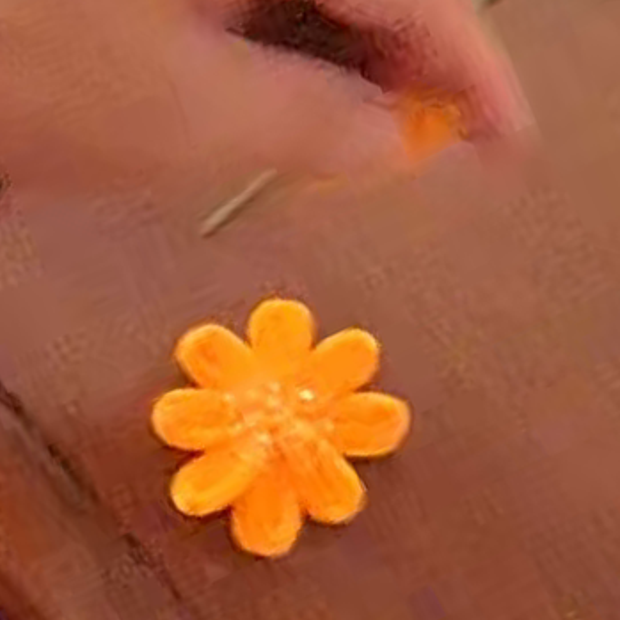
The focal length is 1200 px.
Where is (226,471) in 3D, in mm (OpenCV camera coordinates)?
(-27, 51, 383)

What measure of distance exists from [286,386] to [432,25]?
17.5cm

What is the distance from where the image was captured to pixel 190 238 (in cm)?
42.5

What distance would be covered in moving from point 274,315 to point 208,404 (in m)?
0.038

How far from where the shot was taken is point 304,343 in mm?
398

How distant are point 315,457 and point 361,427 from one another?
18 mm

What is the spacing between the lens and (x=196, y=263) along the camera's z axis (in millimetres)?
424

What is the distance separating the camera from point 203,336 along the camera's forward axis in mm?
399

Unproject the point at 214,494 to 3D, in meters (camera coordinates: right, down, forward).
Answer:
(-0.031, 0.058, 0.382)

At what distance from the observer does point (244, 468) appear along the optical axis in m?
0.384

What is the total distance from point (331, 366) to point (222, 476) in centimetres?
5.0

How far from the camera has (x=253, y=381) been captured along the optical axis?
1.296 feet

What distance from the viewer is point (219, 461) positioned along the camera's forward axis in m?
0.384

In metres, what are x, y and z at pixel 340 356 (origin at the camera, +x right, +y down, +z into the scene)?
(0.010, 0.015, 0.396)

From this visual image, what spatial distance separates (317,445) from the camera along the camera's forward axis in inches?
15.26

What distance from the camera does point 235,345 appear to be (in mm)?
398
